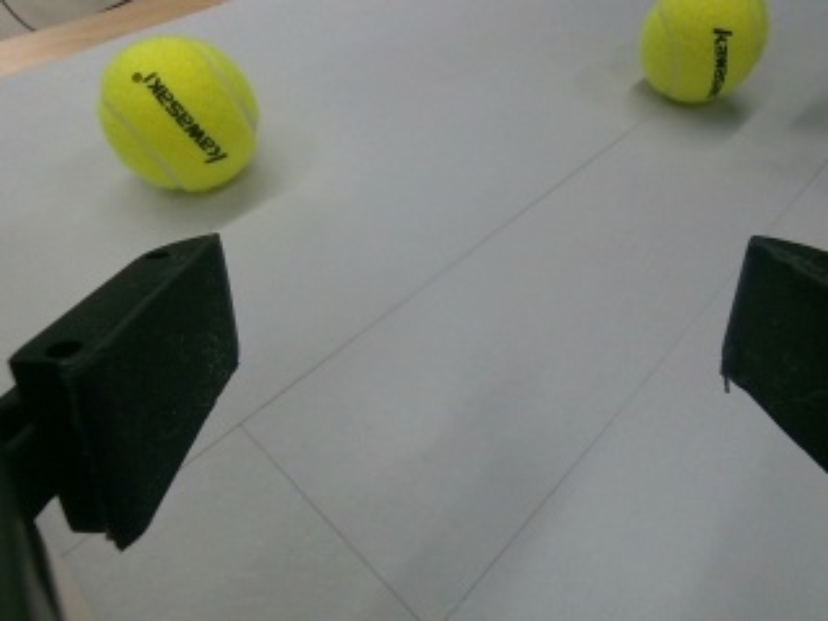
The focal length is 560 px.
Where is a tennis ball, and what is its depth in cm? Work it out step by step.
Location: (177, 107)
Endpoints: (170, 188), (186, 39)
Size in the image = sqrt((186 - 170)**2 + (188 - 39)**2) = 150 px
Physical size ~ 6.3 cm
Distance = focal length * physical size / size in the image = 560 * 6.3 / 150 = 23.5 cm
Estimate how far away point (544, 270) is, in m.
0.244
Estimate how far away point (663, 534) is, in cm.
17.3
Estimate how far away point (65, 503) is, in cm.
6.7
